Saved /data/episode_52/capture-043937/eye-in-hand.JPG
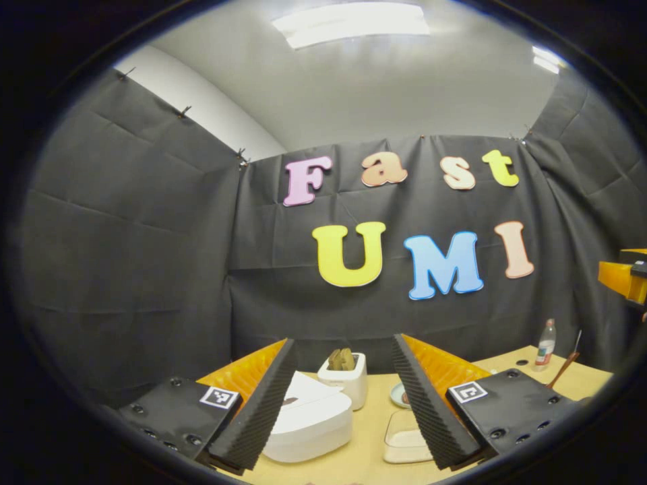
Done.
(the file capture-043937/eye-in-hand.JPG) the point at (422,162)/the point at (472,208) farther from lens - The point at (422,162).
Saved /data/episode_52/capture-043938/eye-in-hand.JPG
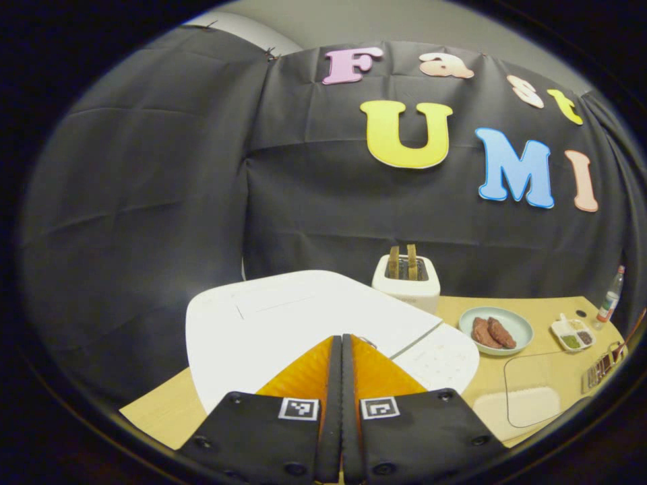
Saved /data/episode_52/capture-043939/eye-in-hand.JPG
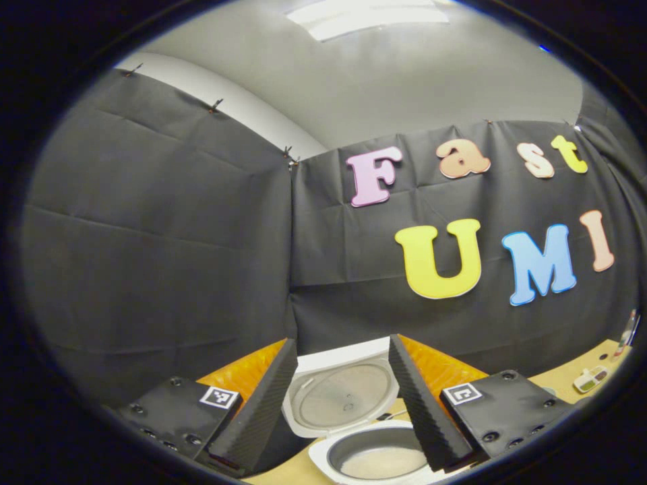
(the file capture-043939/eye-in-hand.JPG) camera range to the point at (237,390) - 0.069 m.
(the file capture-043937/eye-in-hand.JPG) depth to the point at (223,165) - 1.287 m.
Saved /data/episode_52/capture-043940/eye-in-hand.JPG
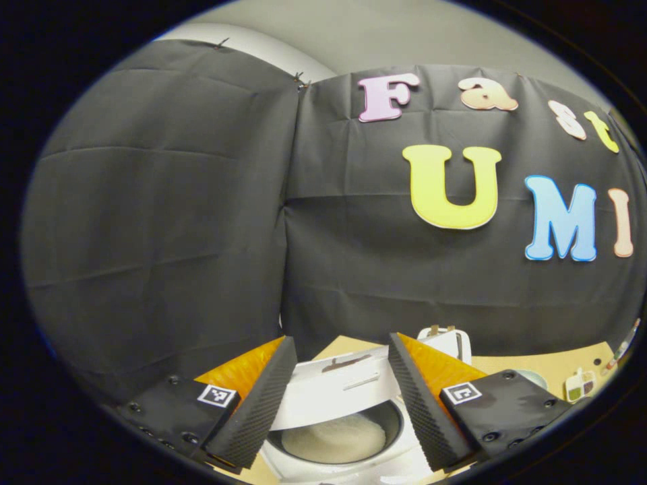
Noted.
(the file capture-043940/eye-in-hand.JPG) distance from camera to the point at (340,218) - 0.822 m.
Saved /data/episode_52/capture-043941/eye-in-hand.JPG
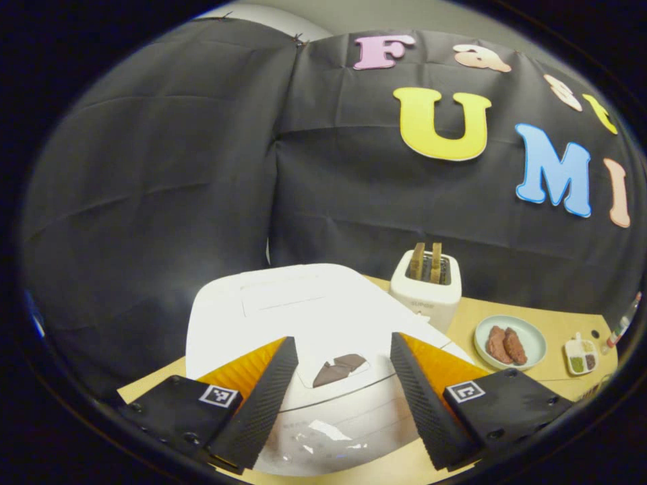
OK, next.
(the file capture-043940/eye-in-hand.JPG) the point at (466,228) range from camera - 0.568 m.
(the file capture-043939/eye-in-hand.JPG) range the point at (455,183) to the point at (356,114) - 2.203 m.
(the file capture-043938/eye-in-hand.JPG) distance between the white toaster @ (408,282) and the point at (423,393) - 0.343 m.
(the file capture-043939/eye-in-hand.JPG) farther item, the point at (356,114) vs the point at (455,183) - The point at (356,114).
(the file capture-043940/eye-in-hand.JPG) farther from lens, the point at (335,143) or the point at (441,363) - The point at (335,143).
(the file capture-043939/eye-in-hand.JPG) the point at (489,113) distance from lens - 1.593 m.
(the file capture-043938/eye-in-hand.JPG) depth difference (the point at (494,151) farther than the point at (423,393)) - 0.455 m.
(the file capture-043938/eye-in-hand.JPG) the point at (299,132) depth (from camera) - 0.806 m.
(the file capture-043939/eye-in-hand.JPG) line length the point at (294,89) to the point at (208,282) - 2.560 m.
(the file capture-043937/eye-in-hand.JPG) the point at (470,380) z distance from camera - 0.065 m.
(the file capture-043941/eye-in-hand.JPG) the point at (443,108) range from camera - 0.508 m.
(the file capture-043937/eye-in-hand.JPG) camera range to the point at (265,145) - 2.823 m.
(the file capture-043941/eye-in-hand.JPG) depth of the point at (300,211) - 0.875 m.
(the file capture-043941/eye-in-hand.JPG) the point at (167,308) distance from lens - 0.624 m.
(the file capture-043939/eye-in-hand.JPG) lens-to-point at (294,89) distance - 1.939 m.
